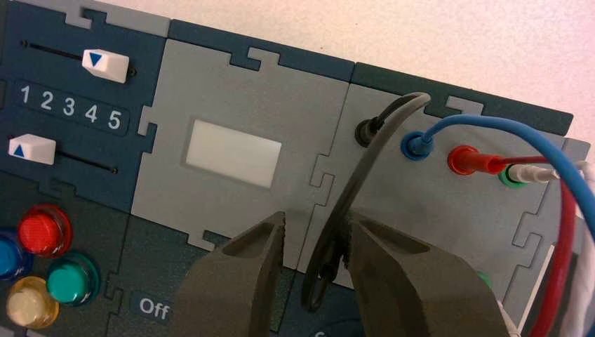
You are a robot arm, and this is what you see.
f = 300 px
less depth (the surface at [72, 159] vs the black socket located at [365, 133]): The black socket located at [365, 133]
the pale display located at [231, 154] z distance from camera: 15.3 cm
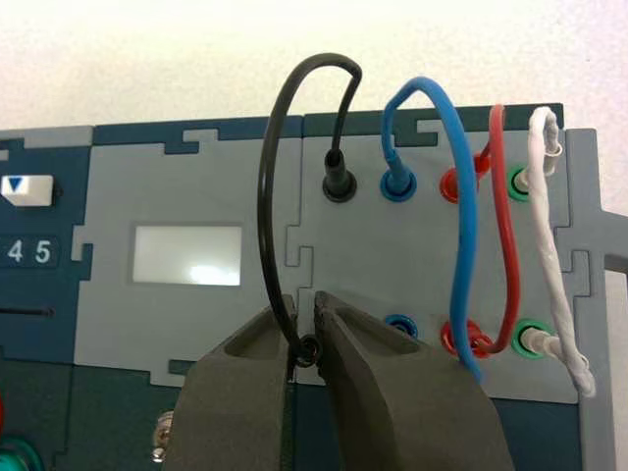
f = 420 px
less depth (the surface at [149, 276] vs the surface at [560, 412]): The surface at [560, 412]
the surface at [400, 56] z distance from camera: 26.6 cm
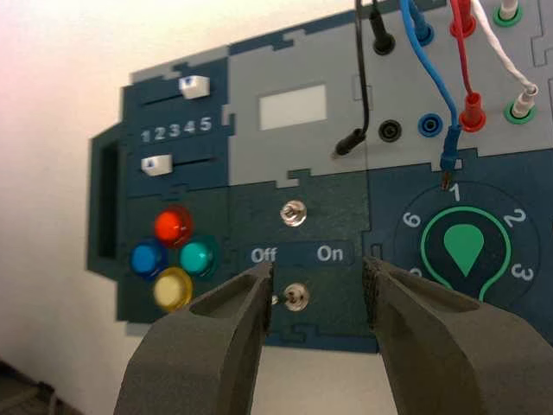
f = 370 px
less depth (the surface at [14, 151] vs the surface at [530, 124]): The surface at [530, 124]
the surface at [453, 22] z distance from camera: 21.1 cm
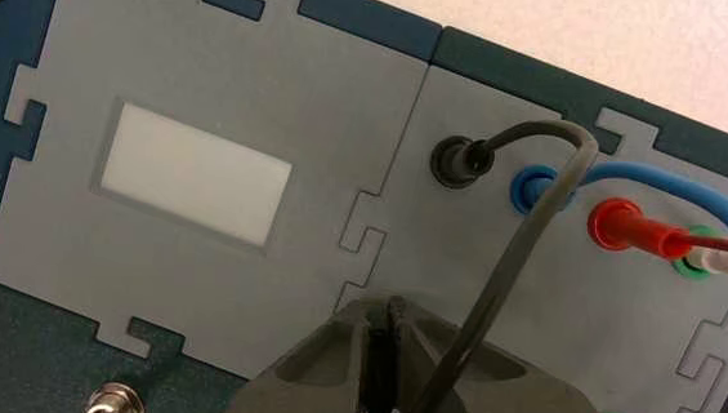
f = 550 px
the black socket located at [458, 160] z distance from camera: 14.1 cm
